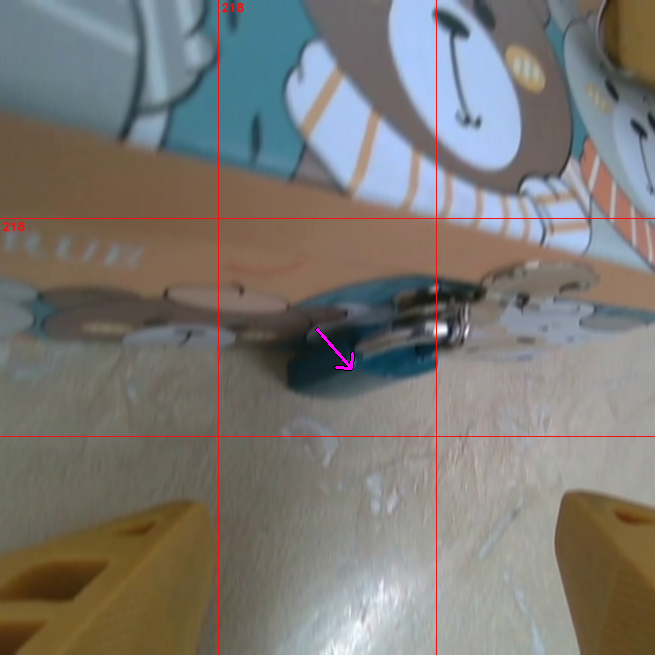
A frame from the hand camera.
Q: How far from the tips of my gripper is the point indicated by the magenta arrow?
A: It's 2.9 cm.
